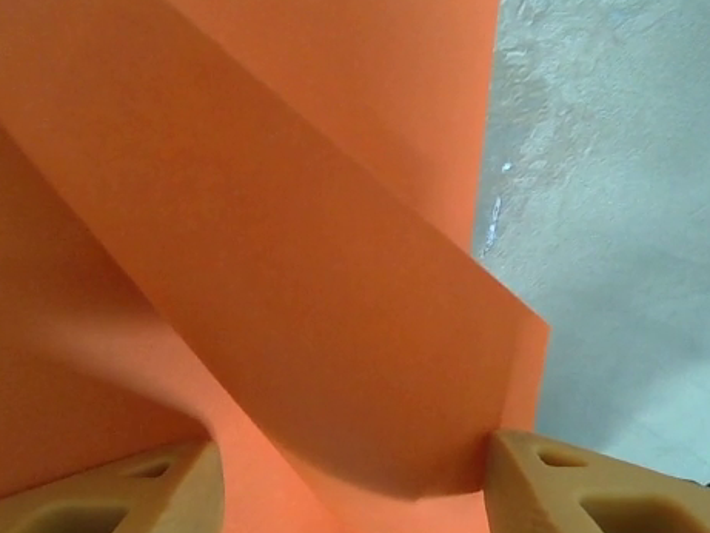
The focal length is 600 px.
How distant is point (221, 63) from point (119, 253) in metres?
0.02

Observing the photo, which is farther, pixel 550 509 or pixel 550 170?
pixel 550 170

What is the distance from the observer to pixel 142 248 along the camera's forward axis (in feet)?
0.22

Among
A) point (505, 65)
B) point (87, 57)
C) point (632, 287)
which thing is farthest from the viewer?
point (632, 287)

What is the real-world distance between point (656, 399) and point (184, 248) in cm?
21.6

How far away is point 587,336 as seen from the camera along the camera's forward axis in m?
0.17

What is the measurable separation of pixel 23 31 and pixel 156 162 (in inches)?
0.68

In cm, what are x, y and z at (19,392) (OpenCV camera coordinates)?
(-3.9, 1.5, 6.9)

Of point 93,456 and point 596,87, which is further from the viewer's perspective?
point 596,87

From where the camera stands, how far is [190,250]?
0.07m

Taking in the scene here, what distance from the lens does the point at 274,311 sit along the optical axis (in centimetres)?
7.5

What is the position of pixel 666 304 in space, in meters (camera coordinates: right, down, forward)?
(0.100, 0.012, 0.195)

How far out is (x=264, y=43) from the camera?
0.07 m

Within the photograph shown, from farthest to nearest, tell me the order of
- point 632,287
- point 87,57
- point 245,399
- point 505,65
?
point 632,287
point 505,65
point 245,399
point 87,57

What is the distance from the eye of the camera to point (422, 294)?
82 mm

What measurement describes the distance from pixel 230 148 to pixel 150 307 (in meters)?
0.02

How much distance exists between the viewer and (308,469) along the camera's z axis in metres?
0.09

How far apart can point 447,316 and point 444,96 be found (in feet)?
0.11

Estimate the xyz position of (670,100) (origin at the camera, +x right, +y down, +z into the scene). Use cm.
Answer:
(7.5, -3.9, 14.2)

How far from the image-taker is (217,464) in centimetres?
9.4

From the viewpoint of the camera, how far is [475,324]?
87 millimetres

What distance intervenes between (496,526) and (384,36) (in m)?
0.07

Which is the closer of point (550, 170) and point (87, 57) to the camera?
point (87, 57)
